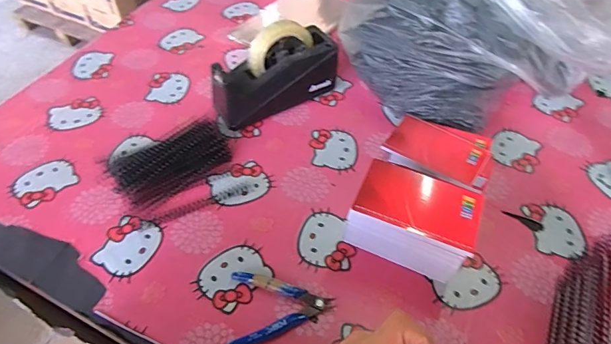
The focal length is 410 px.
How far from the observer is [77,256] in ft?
1.703

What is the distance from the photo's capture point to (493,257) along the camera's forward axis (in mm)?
521

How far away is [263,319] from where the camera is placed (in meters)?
0.472

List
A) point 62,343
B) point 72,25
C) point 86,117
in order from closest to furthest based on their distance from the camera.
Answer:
point 86,117
point 62,343
point 72,25

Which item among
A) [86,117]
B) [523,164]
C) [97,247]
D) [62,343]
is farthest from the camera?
[62,343]

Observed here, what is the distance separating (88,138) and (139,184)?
0.169 meters

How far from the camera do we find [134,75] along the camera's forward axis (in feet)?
2.475

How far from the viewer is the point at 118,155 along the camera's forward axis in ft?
2.064

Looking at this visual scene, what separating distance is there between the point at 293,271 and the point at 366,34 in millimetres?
389

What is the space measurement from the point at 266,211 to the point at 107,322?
0.745 feet

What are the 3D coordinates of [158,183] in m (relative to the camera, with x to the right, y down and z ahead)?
(-0.203, 0.016, 0.568)

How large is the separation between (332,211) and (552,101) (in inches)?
17.74

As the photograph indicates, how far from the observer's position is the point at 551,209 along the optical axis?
0.565 metres

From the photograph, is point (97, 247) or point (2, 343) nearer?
point (97, 247)

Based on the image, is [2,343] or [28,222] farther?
[2,343]

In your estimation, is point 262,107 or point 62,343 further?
point 62,343

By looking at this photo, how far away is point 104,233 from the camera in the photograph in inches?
21.22

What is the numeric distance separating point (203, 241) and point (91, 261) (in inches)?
5.44

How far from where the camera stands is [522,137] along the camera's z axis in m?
0.651

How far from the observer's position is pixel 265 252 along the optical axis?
0.525 m

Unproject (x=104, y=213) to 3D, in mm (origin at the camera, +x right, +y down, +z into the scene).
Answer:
(-272, 57, 557)

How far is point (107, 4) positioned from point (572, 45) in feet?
7.374

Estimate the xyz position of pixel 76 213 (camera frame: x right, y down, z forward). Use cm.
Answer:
(-31.0, 5.6, 55.6)
